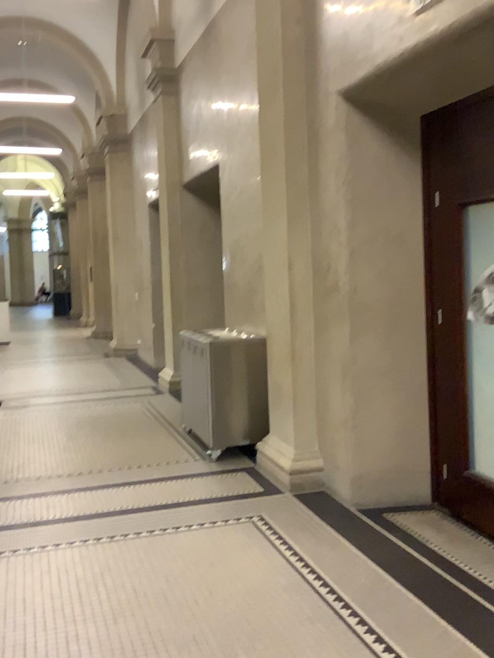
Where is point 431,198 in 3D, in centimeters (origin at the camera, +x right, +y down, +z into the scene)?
(118, -83, 439)

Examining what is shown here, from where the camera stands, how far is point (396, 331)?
4.62 metres

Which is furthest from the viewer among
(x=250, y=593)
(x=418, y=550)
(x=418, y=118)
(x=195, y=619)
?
(x=418, y=118)

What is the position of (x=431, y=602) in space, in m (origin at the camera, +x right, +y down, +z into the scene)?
(0.87, 1.29, 3.35)

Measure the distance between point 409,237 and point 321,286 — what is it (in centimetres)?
66

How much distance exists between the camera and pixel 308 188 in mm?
4853

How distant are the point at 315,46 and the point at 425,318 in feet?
6.64

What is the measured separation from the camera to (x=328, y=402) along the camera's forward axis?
4689 millimetres

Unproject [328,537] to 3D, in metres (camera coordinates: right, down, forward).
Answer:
(0.48, 1.23, 4.15)

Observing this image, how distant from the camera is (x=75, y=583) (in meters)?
3.65

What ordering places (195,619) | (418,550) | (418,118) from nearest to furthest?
1. (195,619)
2. (418,550)
3. (418,118)

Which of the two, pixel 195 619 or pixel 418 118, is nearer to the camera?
pixel 195 619

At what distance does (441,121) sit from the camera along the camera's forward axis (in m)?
4.29

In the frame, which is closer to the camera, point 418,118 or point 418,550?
point 418,550

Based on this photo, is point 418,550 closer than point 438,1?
No

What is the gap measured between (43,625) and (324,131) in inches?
130

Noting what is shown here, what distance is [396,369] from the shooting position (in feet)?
15.2

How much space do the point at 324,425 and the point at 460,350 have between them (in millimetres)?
1045

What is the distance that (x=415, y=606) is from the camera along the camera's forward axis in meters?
3.32

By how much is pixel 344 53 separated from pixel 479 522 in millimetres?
2944

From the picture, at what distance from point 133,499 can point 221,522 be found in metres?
0.72

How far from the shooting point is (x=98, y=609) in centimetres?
337

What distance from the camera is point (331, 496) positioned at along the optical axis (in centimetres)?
478
